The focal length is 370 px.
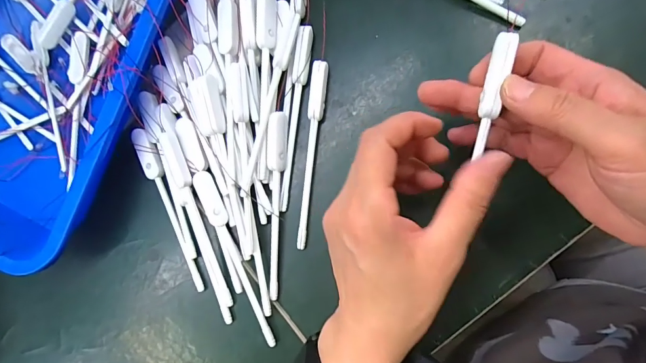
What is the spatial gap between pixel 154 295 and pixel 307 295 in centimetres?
12.6

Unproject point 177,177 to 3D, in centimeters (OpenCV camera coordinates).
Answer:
(-11.3, -0.3, 29.0)

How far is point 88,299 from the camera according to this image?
1.061 ft

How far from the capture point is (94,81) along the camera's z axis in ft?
1.053

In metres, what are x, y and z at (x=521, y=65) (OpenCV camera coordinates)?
(0.115, -0.067, 0.215)

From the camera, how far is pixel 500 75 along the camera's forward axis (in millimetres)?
199

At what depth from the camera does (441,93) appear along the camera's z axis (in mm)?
221

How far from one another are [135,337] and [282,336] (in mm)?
126

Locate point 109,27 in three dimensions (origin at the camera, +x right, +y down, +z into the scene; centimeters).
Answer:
(-18.1, -13.0, 31.4)

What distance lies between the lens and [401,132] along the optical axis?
19.6cm

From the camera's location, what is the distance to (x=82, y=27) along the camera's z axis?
323mm

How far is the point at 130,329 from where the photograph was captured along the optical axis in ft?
1.019

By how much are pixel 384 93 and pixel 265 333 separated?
21.1 cm

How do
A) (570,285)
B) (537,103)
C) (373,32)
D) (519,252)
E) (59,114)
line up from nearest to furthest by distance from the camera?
(537,103) → (519,252) → (373,32) → (59,114) → (570,285)

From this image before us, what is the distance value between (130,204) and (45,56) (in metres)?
0.156

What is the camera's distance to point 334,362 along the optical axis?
216mm

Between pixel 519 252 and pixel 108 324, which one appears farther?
pixel 108 324

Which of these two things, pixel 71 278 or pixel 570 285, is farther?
pixel 570 285

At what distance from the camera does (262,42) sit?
0.286 metres

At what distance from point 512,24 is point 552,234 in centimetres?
15.5

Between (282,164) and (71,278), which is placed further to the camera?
(71,278)

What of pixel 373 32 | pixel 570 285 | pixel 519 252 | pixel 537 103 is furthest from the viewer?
pixel 570 285

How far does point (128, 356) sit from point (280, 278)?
0.148m
